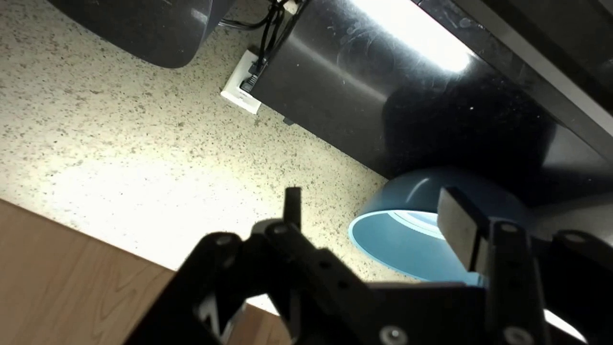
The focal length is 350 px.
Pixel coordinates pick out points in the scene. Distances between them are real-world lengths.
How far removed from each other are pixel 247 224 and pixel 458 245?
0.466 metres

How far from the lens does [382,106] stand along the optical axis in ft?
1.590

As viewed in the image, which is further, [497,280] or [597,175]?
[597,175]

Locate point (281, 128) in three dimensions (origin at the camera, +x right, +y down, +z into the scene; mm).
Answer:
(-50, -85, 658)

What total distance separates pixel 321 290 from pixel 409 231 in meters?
0.636

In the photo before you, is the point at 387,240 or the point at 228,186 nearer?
the point at 228,186

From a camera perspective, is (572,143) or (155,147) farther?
(155,147)

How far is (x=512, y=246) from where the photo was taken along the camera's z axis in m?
0.111

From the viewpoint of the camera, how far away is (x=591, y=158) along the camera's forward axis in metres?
0.448

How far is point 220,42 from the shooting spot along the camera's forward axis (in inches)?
25.54

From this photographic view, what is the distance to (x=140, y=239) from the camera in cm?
50.1

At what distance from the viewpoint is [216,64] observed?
63.1cm

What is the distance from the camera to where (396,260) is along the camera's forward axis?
65.6 centimetres

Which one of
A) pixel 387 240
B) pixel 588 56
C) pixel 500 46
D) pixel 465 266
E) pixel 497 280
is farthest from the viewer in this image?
pixel 387 240

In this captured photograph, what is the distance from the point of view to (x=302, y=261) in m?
0.096

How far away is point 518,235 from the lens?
11.8cm

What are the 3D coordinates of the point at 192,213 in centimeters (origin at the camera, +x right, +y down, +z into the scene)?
(-18.0, 6.3, 54.4)

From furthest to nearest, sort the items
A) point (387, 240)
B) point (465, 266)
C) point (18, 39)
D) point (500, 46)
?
point (387, 240) > point (18, 39) > point (500, 46) > point (465, 266)

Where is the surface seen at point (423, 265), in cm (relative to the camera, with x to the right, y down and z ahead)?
(21.7, 17.4, 66.5)

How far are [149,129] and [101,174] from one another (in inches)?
3.82

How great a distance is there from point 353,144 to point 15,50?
513mm

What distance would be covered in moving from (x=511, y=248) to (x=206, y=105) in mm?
566

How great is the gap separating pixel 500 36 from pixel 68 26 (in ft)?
1.947
